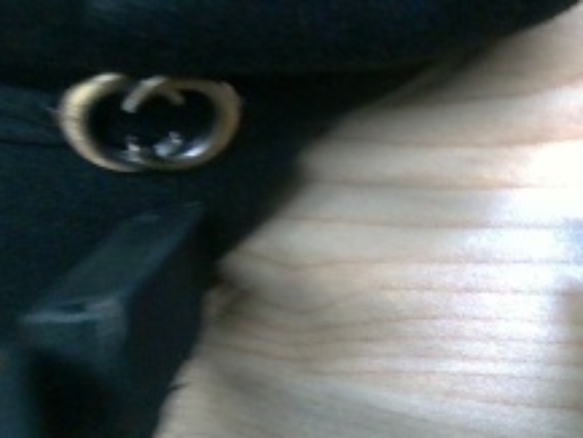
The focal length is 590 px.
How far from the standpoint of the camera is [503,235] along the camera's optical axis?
0.12m

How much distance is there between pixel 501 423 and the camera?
0.10 metres

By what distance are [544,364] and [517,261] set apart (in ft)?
0.07

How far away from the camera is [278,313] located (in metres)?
0.12

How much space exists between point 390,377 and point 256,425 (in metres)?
0.03

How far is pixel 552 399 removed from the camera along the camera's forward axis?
0.10 m

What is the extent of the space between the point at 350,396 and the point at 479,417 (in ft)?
0.08

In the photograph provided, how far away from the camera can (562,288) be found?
111mm

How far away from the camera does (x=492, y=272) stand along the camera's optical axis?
0.12m

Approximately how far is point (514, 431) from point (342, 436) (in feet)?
0.10

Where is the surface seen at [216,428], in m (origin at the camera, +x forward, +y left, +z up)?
(0.110, 0.014, -0.039)

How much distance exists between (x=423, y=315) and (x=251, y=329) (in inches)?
1.34

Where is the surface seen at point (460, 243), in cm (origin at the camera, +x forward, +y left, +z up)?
(11.8, -3.5, -0.5)

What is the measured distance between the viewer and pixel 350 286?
11.8 cm

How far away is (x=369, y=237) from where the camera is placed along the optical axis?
0.12 metres

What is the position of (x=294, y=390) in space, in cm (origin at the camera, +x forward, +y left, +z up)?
(11.0, -0.1, -3.2)

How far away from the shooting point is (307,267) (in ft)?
0.40
